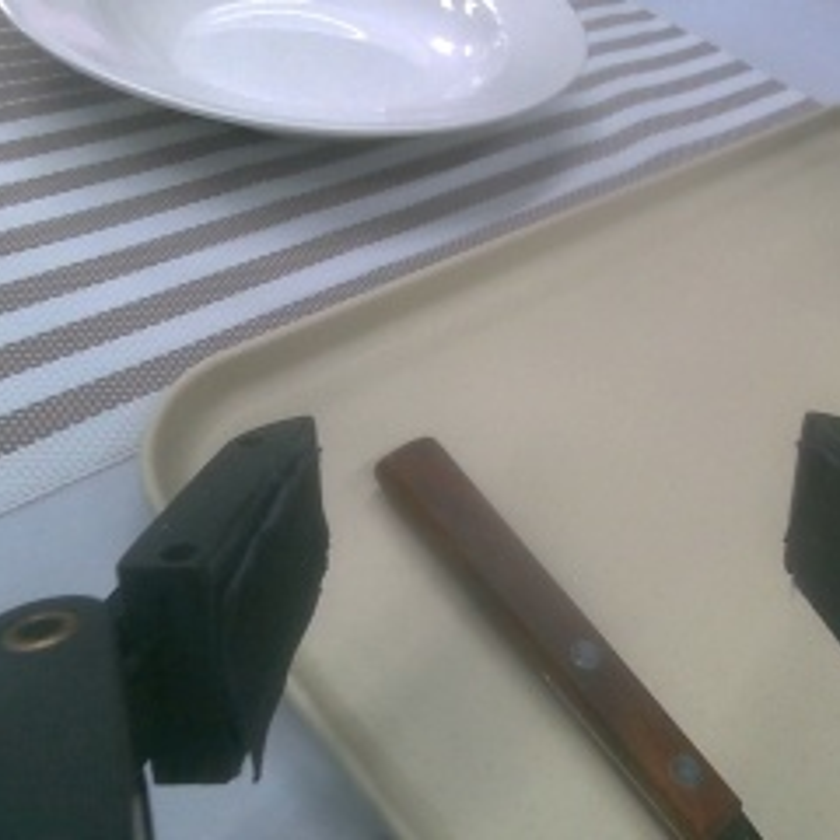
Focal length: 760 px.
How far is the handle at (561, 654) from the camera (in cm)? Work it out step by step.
True span ≈ 1.4 cm
Opposite edges: (538, 674), (592, 630)
Span in the image = √((592 - 538)² + (674 - 630)²) = 70 px
Distance = focal length · true span / span in the image = 760 · 1.4 / 70 = 15.2 cm
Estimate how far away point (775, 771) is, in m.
0.151
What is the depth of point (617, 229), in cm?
26.9
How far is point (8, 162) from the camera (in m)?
0.235
